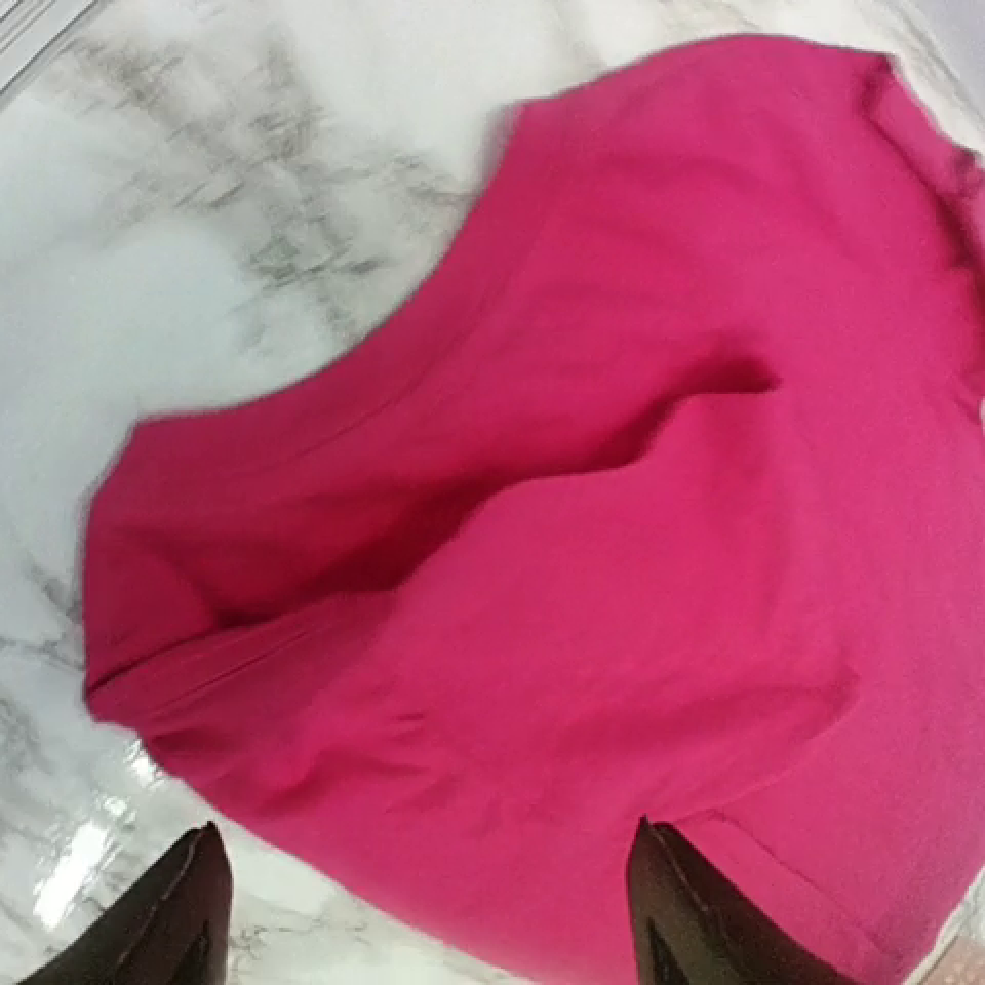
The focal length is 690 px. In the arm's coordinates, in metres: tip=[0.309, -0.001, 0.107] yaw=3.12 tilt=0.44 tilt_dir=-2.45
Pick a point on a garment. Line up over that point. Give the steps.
Garment: at (637, 532)
Spot straight below the gripper: (314, 665)
Gap right in the image: about 0.104 m
Gap up in the image: about 0.026 m
Image right, in the arm's axes = (cos(yaw), sin(yaw)) = (cos(3.12), sin(3.12)) = (-1.000, 0.022)
Image up, in the arm's axes = (-sin(yaw), cos(yaw)) = (-0.022, -1.000)
Move = gap right * image right + gap up * image up = 0.104 * (-1.000, 0.022) + 0.026 * (-0.022, -1.000) = (-0.105, -0.024) m
New position = tip + move = (0.309, -0.001) + (-0.105, -0.024) = (0.204, -0.025) m
Length of the move = sqrt((-0.105)^2 + (-0.024)^2) = 0.108 m
Lined up before moving (within 0.02 m)? 0.108 >= 0.02, so no
